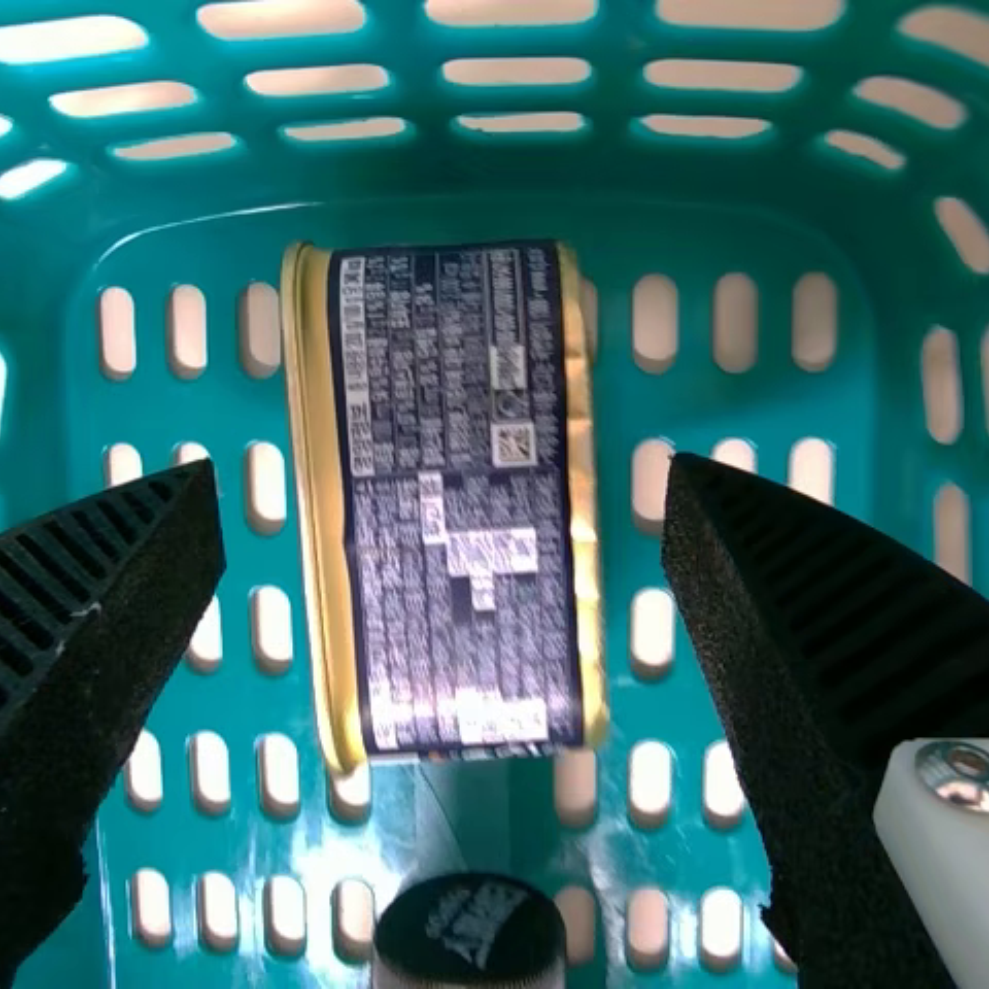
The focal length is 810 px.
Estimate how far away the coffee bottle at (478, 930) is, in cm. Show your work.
Physical span: about 4.3 cm
Opposite edges: (376, 930), (563, 930)
Span in the image = 563 - 376 = 187 px
Depth = focal length * physical span / span in the image = 810 * 4.3 / 187 = 18.6 cm
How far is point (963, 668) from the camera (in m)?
0.084
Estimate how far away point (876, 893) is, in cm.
6.8
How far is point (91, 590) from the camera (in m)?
0.097
